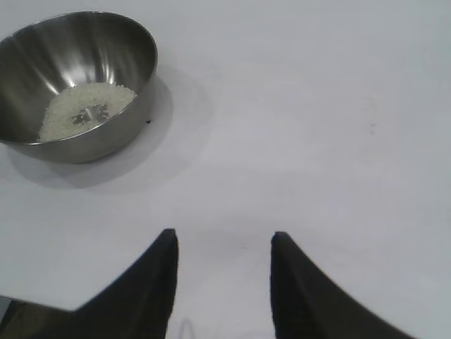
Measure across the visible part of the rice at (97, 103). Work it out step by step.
Actual span: about 9.2 cm
Opposite edges: (43, 120), (134, 93)
Span in pixels = sqrt((134 - 43)^2 + (120 - 93)^2) = 95 px
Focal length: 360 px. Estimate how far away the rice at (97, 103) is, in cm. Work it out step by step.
Distance = focal length * actual span / span in pixels = 360 * 9.2 / 95 = 34.9 cm
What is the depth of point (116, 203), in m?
0.311
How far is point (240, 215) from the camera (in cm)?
29.6
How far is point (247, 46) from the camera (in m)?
0.419
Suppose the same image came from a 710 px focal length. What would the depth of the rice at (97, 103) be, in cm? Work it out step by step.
Distance = focal length * actual span / span in pixels = 710 * 9.2 / 95 = 68.8 cm
